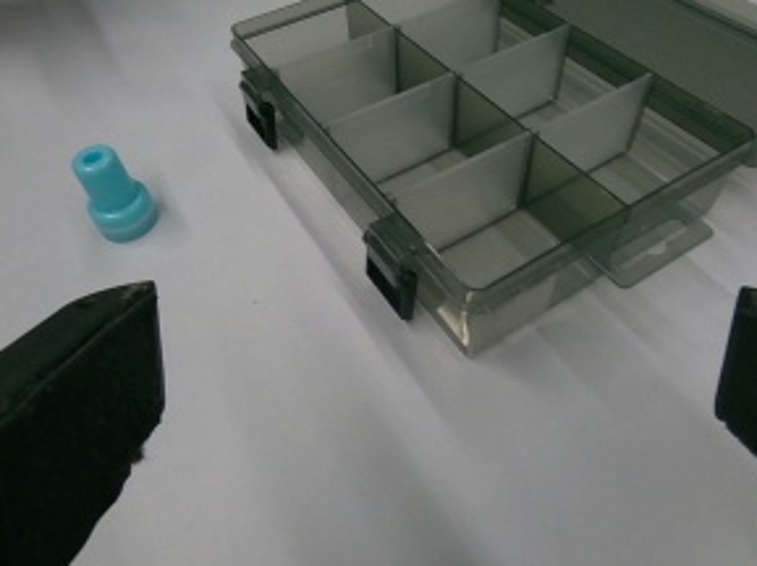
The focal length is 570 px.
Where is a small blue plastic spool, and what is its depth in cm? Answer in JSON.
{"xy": [121, 208], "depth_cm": 23.8}
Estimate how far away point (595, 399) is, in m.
0.189
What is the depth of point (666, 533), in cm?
16.1
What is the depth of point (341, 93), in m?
0.275
